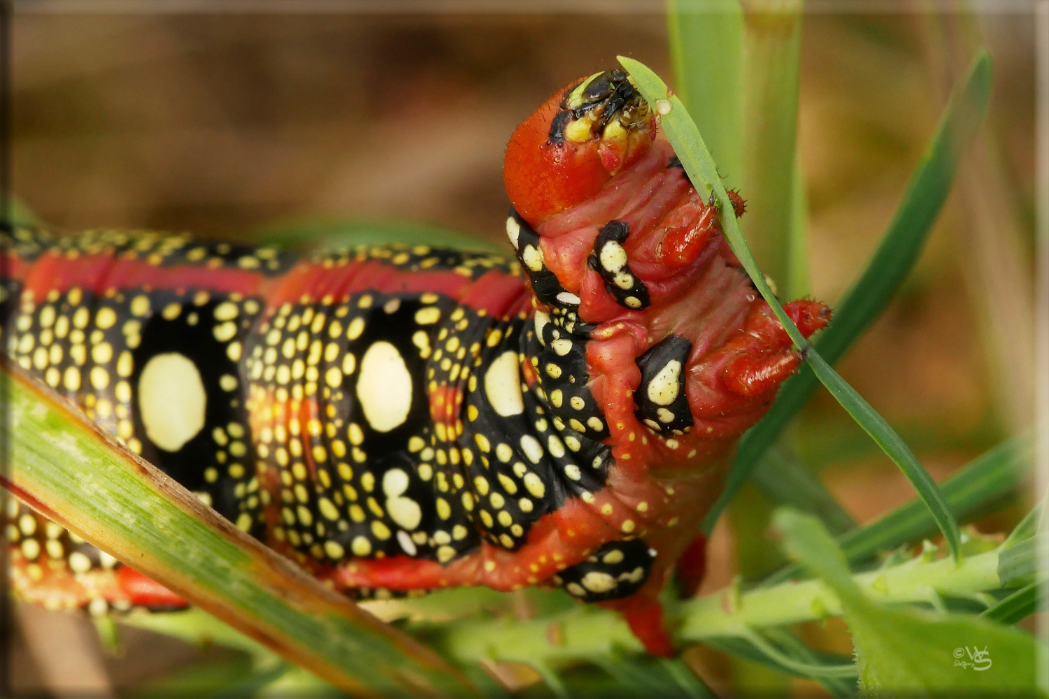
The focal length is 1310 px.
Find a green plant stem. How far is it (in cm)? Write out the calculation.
Pixel: (715, 614)
Endpoints: (446, 648), (996, 572)
Apparent size = sqrt((996 - 446)**2 + (648 - 572)**2) = 555 px
True size ~ 2.4 cm
Depth = focal length * true size / apparent size = 1310 * 2.4 / 555 = 5.7 cm
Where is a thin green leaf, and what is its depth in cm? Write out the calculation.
Pixel: (736, 241)
Endpoints: (623, 56), (959, 551)
Apparent size = sqrt((959 - 623)**2 + (551 - 56)**2) = 598 px
True size ~ 1.9 cm
Depth = focal length * true size / apparent size = 1310 * 1.9 / 598 = 4.2 cm
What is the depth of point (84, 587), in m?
0.064
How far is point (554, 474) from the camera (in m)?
0.053
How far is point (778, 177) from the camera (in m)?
0.059
